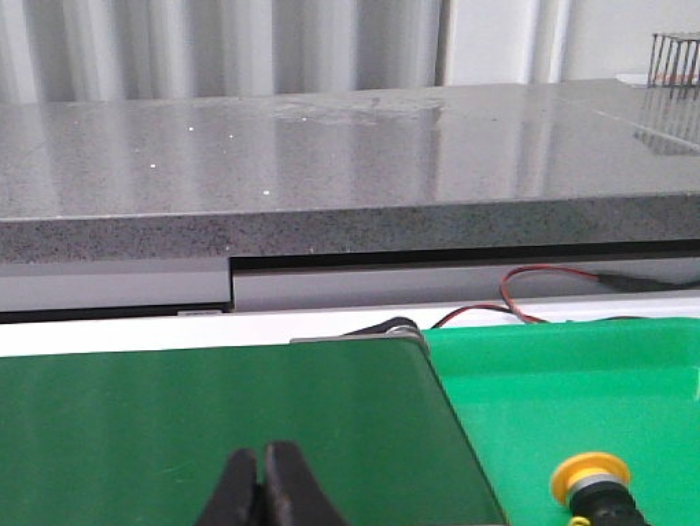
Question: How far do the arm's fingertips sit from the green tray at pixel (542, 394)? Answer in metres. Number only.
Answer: 0.381

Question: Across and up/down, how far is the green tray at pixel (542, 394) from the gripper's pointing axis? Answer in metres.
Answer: 0.183 to the right, 0.136 down

